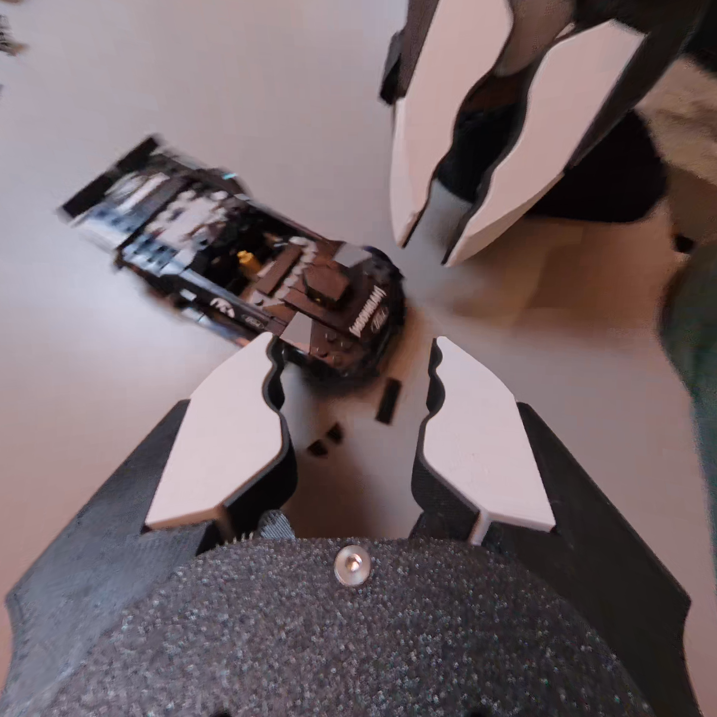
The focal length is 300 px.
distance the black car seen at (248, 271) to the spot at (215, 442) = 0.106 m
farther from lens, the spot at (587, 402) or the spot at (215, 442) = The spot at (587, 402)
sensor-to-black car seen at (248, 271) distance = 0.155 m
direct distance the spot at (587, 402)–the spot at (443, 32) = 0.190 m
